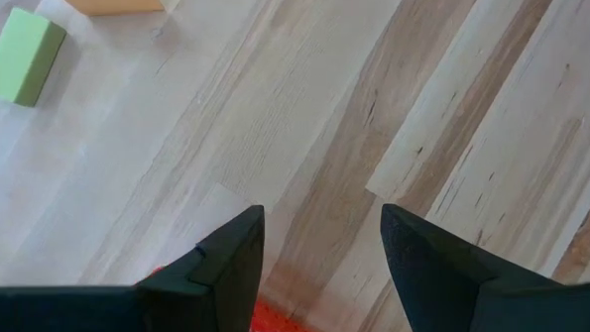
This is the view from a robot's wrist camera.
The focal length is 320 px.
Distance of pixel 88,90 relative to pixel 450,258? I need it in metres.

0.251 m

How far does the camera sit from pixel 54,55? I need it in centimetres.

22.7 cm

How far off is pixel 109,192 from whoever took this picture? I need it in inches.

8.8 in

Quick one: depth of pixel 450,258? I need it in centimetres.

6.9 cm

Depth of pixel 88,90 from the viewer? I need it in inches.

9.0 in

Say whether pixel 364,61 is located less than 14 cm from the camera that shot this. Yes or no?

no

